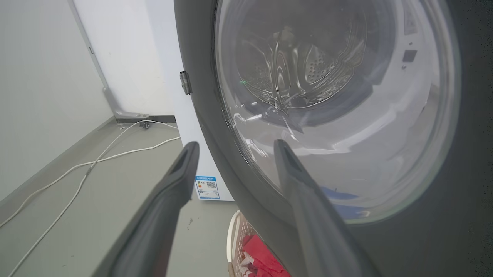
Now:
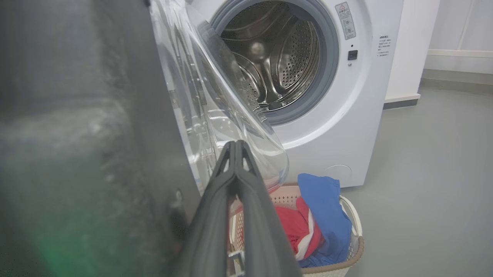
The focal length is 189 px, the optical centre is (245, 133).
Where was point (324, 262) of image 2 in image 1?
out of view
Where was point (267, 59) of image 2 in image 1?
[295, 48]
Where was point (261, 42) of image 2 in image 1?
[291, 28]
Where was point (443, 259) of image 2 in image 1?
out of view
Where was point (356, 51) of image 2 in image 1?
[414, 52]
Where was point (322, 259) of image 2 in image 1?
out of view
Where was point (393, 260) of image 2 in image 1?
out of view
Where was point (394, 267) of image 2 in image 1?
out of view
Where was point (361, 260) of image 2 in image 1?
out of view
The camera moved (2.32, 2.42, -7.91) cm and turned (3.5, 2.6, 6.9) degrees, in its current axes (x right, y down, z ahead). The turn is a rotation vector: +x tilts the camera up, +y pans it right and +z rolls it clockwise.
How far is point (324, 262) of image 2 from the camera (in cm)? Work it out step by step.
Same point in image 1: out of view, so can't triangulate
Depth by eye ≈ 43.3 cm
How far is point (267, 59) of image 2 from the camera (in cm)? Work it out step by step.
Same point in image 1: (295, 48)
Lens distortion: small
Without the rotation = (295, 48) rotated by (-3.5, -2.6, -6.9) degrees = (275, 58)
Shift in x = 275 − 267 = 8 px, too small to triangulate
Depth by eye ≈ 81.2 cm
